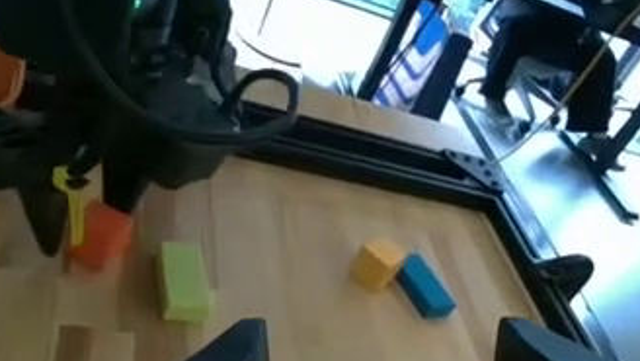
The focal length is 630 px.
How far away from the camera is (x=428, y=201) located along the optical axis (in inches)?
26.13

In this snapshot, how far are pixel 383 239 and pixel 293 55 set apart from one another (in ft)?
7.92

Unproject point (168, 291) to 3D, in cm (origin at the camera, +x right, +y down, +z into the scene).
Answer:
(-9.8, 7.2, 41.0)

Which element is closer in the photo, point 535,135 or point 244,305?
point 244,305

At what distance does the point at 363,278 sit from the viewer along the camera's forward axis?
0.51 metres

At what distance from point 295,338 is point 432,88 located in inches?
91.67

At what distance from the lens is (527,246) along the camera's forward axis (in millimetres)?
633

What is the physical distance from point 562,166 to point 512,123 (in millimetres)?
376

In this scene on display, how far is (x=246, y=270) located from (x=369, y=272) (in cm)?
10.0

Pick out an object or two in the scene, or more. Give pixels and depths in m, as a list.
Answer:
- cube (100,233): 0.414 m

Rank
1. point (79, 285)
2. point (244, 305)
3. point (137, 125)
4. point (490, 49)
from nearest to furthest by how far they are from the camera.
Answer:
point (137, 125) < point (79, 285) < point (244, 305) < point (490, 49)

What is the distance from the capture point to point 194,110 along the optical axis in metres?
0.36

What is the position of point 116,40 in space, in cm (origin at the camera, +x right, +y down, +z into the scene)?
(-8.7, -5.9, 27.8)

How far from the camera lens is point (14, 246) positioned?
41.0cm

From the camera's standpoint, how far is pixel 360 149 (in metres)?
0.67

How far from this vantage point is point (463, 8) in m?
3.08

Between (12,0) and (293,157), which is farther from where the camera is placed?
(293,157)

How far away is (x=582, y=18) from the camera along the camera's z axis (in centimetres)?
231.5
